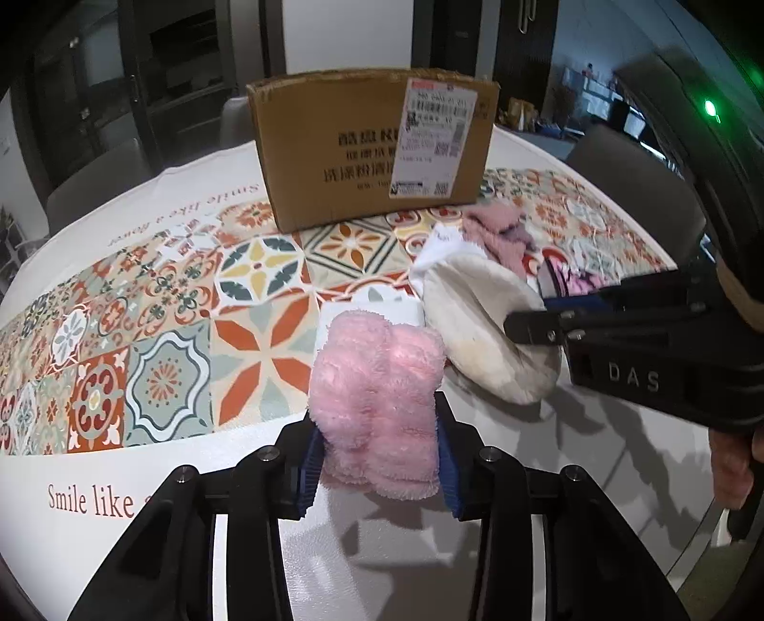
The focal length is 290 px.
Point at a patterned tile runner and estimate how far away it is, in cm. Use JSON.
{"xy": [186, 333], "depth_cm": 20.5}
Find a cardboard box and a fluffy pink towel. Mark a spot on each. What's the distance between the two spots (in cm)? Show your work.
Cardboard box: at (335, 134), depth ~ 20.7 cm
Fluffy pink towel: at (375, 378), depth ~ 9.8 cm
Offset in the image plane ~ 18.0 cm
Depth offset = 20.7 - 9.8 = 10.9 cm
Straight-line distance = sqrt(offset in the image plane**2 + depth offset**2) = sqrt(18.0**2 + 10.9**2) = 21.0 cm
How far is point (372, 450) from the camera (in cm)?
8.6
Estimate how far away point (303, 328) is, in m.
0.209
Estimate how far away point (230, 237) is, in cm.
27.9
